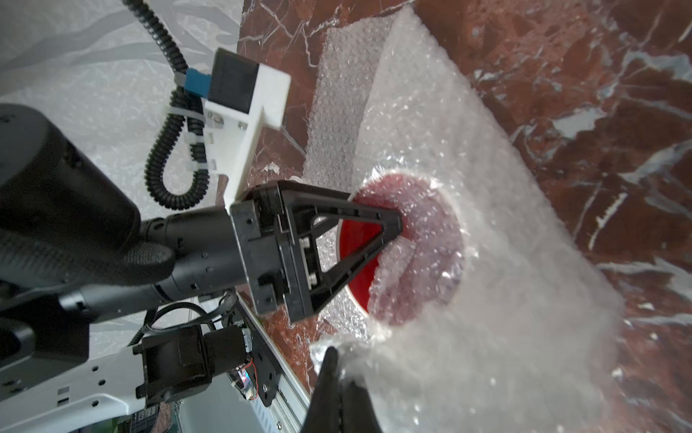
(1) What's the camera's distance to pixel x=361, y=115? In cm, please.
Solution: Maybe 25.8 cm.
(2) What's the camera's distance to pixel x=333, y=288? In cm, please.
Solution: Maybe 14.4 cm.
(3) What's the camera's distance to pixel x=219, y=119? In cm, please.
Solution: Maybe 15.2 cm.
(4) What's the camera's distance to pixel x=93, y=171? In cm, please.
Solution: Maybe 11.0 cm.
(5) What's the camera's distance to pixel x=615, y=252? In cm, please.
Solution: Maybe 13.3 cm.
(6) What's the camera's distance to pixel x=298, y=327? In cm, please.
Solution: Maybe 33.2 cm.
